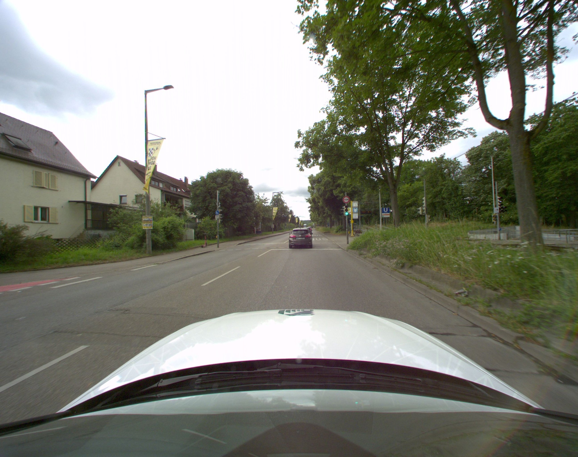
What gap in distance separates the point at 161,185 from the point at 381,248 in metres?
36.2

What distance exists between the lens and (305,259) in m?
10.4

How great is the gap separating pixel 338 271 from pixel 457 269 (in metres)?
3.58

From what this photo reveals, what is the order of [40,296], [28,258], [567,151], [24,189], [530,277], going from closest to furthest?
1. [530,277]
2. [40,296]
3. [28,258]
4. [24,189]
5. [567,151]

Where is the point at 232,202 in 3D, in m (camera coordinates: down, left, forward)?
(-3.23, 8.18, 29.15)

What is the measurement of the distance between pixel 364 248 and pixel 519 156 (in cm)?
712

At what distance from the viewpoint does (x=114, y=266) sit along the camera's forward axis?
10.5 m

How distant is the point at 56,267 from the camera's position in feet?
32.3

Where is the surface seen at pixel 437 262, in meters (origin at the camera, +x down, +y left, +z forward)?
(0.85, -3.59, 5.36)

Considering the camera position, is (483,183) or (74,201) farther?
(483,183)

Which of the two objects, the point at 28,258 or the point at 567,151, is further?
the point at 567,151

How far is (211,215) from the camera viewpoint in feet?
92.4

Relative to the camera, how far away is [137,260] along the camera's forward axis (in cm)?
1242

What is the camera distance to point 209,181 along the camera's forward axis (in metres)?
28.8

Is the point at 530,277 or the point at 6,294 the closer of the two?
the point at 530,277

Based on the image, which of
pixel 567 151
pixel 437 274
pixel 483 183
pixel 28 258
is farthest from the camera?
pixel 483 183

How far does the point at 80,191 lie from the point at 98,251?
13884 mm

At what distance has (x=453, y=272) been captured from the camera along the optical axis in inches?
183

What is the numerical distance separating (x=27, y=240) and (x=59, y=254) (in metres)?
1.81

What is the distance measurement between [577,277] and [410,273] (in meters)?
3.25

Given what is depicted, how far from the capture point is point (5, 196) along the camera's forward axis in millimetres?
15898

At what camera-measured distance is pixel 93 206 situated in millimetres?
20752

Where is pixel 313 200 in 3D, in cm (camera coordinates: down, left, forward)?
(-544, -409, 4404)
